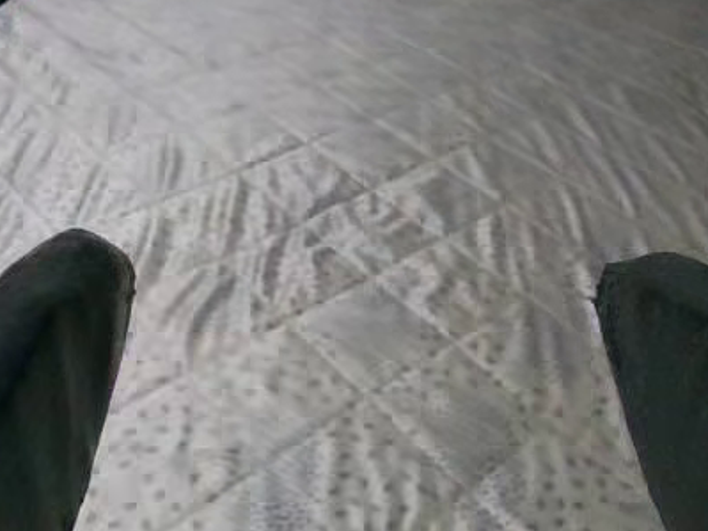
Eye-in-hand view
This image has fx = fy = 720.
<question>I'd like the distance from the camera to pixel 256,100. Round it.</question>
<answer>0.82 m</answer>
<question>How much distance separates the camera from pixel 290,253? Round it.</question>
<answer>0.65 m</answer>
<question>Check which of pixel 64,171 and pixel 229,15 is farther from the camera.</question>
<answer>pixel 229,15</answer>
<question>Is pixel 526,137 located more distant from the camera compared to pixel 181,459?</question>
<answer>yes</answer>
<question>Distance of pixel 231,224 from the lens? Round it.</question>
<answer>0.66 m</answer>
